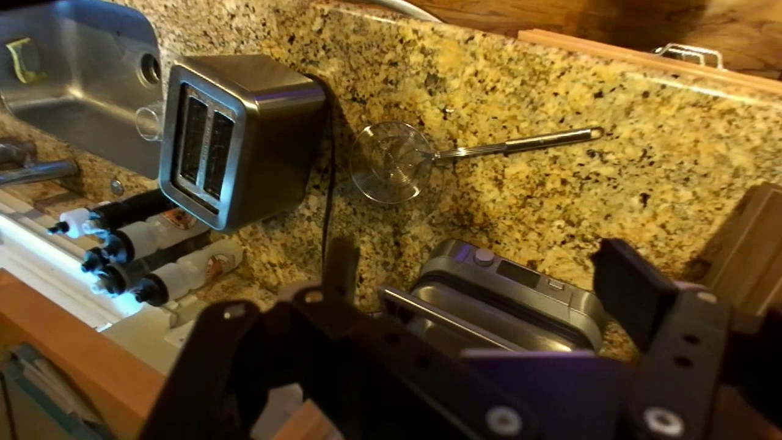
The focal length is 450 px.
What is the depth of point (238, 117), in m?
0.657
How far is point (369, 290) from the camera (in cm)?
91.9
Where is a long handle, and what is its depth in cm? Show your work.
Position in the image: (582, 135)
Opposite edges: (434, 159), (604, 131)
Apparent span = √((604 - 434)² + (159 - 131)²) = 172 px
True span ≈ 26.0 cm
Depth = focal length × true span / apparent span = 450 × 26.0 / 172 = 68.0 cm
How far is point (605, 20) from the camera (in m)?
1.394
